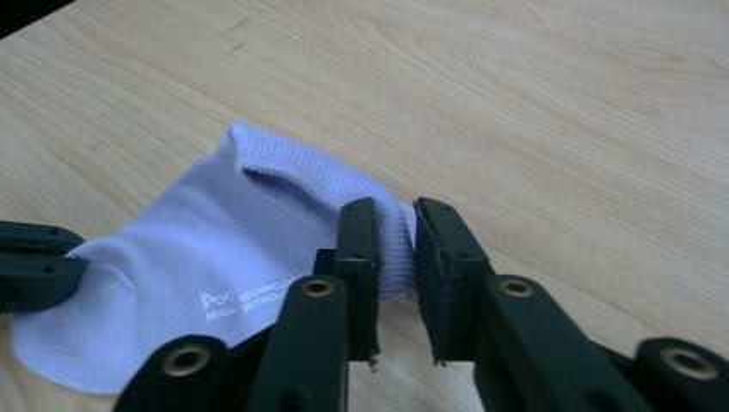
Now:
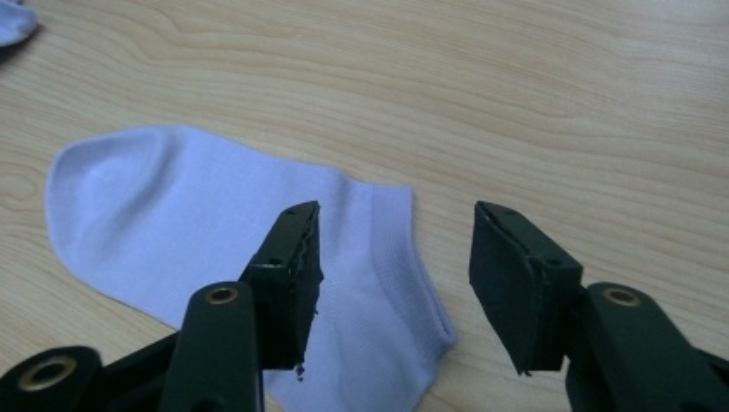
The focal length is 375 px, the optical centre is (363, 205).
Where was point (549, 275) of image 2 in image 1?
on the gripper
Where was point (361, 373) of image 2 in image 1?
out of view
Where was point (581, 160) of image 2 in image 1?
out of view
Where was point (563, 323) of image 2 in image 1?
on the gripper
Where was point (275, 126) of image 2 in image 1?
out of view
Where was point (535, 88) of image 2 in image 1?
out of view
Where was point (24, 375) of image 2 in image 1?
on the gripper
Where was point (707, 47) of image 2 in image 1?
out of view
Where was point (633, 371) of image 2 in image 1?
on the gripper
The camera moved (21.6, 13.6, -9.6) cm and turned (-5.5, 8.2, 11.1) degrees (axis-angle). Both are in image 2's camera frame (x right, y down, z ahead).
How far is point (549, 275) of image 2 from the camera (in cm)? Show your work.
In image 1: it moves with the camera, so can't triangulate
Depth ≈ 6.7 cm
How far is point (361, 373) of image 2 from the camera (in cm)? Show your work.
In image 1: out of view, so can't triangulate
Depth ≈ 12.6 cm
